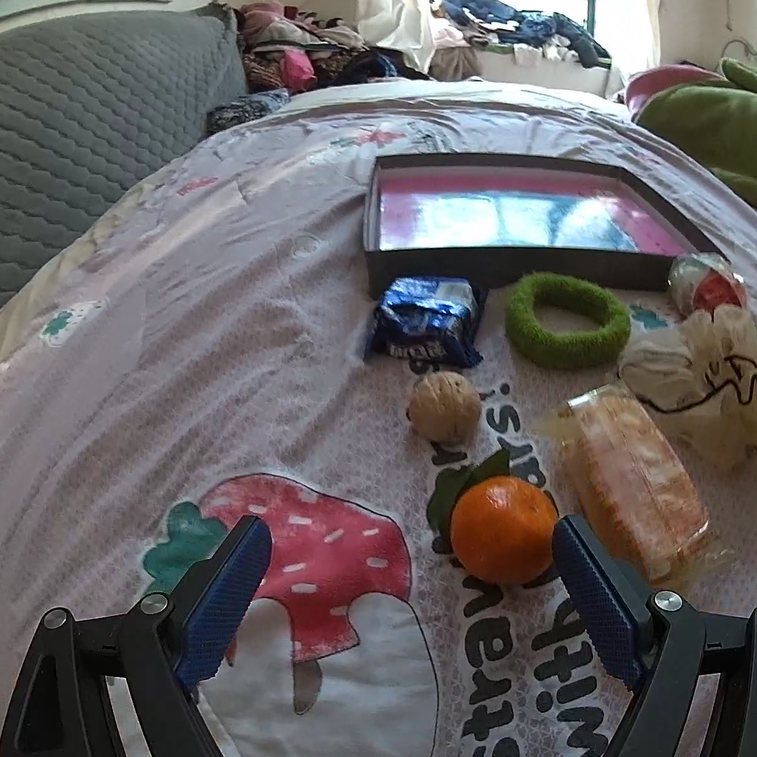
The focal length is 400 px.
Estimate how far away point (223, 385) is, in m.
0.201
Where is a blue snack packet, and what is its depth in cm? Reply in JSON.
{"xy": [424, 318], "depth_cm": 20.3}
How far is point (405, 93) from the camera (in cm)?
94.5
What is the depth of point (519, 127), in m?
0.542
